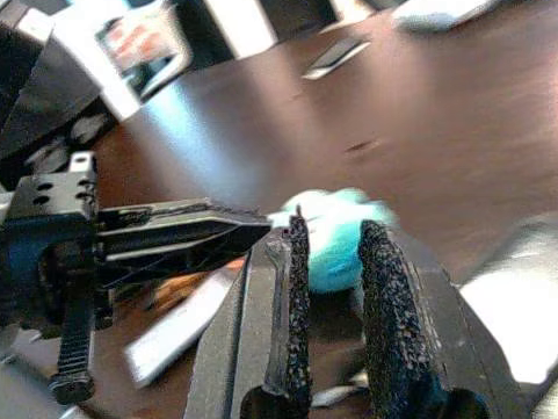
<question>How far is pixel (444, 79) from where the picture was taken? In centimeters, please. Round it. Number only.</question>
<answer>43</answer>
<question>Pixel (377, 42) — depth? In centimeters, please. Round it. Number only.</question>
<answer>61</answer>
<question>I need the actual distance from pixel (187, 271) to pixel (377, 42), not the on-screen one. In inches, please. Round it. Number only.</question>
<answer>20</answer>
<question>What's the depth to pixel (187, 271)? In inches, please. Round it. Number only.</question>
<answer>8</answer>
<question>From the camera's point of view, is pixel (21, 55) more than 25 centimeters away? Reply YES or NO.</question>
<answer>NO</answer>
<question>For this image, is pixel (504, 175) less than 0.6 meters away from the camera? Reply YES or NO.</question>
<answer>YES</answer>
